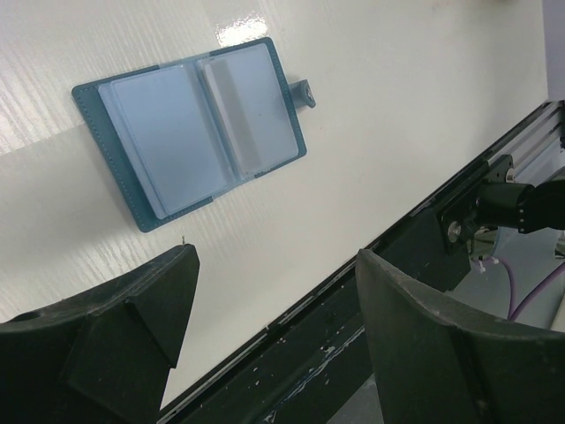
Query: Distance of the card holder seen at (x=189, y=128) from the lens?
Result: approx. 25.0 centimeters
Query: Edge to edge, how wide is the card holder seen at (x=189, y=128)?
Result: approx. 9.9 centimeters
